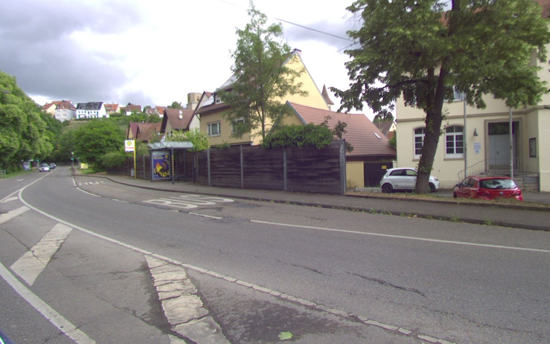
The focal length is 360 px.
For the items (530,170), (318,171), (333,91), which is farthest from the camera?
(530,170)

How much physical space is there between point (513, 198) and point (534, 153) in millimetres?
13245

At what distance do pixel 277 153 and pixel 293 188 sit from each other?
1.76 m

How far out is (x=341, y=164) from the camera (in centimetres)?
1323

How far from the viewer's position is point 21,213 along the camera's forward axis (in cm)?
1187

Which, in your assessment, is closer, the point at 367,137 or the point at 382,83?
the point at 382,83

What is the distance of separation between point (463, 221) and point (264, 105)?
9831mm

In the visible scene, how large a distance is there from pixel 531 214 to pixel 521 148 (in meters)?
16.4

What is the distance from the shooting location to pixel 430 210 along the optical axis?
9.51 m

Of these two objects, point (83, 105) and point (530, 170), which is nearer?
point (530, 170)

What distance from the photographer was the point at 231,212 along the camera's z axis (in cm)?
1139

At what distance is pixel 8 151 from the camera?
49839 mm

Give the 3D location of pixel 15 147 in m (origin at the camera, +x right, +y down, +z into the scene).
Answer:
(-35.85, -3.37, 49.69)

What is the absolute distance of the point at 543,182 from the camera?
63.4 feet

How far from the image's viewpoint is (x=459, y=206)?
9.85 metres

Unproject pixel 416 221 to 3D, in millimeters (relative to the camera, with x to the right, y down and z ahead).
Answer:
(3411, 1145, 8534)

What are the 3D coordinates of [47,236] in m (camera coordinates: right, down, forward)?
(-4.94, 1.36, 7.86)

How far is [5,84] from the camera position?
166 ft

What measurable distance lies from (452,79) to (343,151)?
4.26m

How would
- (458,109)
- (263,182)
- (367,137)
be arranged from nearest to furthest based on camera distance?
(263,182)
(458,109)
(367,137)

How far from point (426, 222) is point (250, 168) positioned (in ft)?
32.8

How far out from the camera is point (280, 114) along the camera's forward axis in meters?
16.9

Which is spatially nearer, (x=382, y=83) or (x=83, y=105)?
(x=382, y=83)
